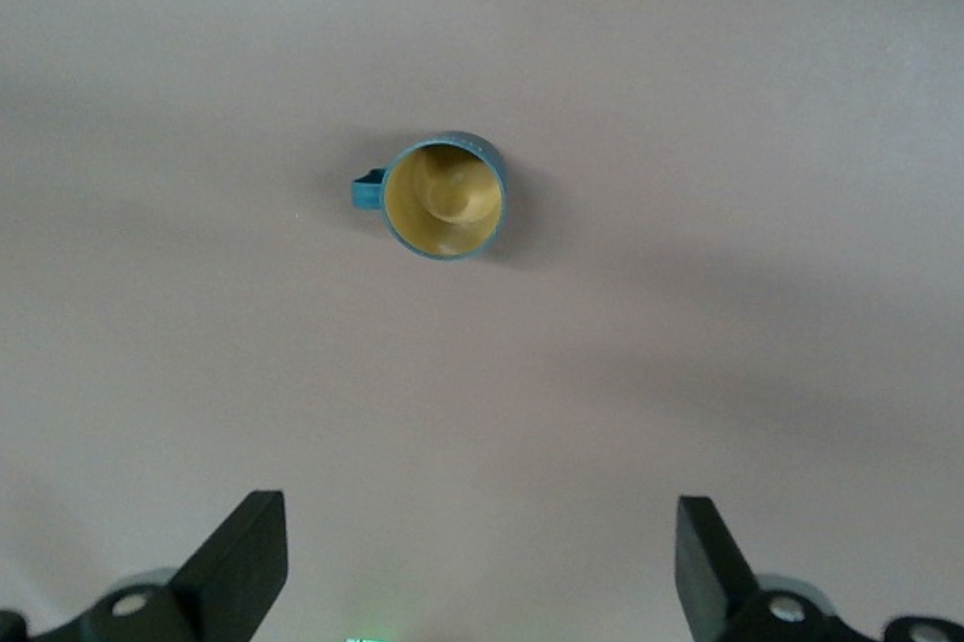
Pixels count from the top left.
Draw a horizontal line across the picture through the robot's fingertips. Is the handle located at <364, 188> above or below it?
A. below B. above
B.
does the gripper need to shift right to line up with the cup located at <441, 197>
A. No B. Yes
A.
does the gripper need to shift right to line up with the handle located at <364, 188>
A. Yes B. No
B.
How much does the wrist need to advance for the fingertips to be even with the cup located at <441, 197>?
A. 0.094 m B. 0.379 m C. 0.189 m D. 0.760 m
B.
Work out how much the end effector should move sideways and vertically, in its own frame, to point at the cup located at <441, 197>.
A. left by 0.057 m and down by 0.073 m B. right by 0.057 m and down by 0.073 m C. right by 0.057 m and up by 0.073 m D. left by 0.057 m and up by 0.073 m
D.
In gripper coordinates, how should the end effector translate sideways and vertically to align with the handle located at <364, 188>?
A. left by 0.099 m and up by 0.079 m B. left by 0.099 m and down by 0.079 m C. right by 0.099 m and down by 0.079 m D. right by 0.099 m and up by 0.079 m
A.
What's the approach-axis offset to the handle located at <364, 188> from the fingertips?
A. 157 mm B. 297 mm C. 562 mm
B.
